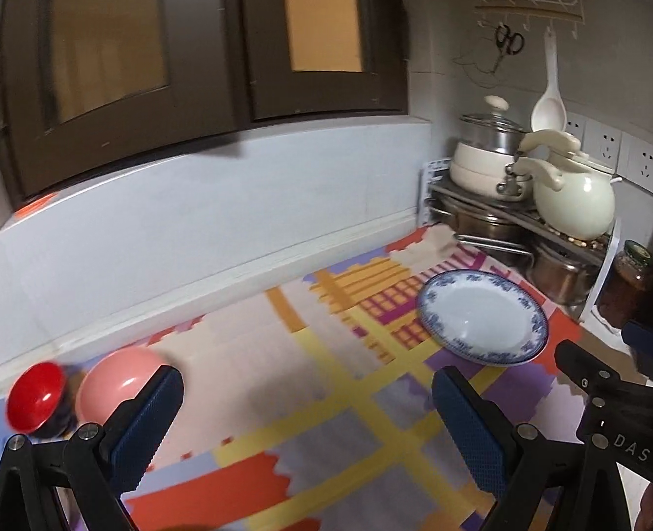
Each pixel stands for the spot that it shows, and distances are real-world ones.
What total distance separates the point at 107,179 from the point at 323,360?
1.181ft

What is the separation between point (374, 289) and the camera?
0.49 meters

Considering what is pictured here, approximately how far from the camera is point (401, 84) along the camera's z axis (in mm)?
552

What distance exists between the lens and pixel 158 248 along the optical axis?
1.210 feet

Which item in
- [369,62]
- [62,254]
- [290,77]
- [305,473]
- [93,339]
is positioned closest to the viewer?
[305,473]

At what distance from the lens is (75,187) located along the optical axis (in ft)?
0.91

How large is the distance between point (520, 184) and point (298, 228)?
40.7cm

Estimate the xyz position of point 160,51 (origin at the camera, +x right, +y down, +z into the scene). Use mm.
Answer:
(-208, -284, 276)

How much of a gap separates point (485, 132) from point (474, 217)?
0.16m

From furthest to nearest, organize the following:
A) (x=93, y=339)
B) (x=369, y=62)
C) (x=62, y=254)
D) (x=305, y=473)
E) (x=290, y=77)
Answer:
1. (x=369, y=62)
2. (x=290, y=77)
3. (x=93, y=339)
4. (x=62, y=254)
5. (x=305, y=473)

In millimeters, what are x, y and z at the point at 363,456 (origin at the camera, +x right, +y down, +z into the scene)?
(40, 189, 258)

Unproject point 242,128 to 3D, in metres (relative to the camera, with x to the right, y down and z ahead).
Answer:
(-0.127, -0.216, 0.424)

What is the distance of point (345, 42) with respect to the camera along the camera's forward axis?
17.87 inches

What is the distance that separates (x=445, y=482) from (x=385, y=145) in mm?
519

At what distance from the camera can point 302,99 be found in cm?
45.5

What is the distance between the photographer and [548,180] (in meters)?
0.31

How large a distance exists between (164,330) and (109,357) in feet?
0.35

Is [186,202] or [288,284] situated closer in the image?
[186,202]

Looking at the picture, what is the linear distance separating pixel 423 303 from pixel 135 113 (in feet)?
1.54

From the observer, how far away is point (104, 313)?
0.35 meters

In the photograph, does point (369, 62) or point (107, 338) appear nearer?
point (107, 338)

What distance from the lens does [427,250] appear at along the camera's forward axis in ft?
1.91

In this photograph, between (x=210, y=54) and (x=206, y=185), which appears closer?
(x=210, y=54)
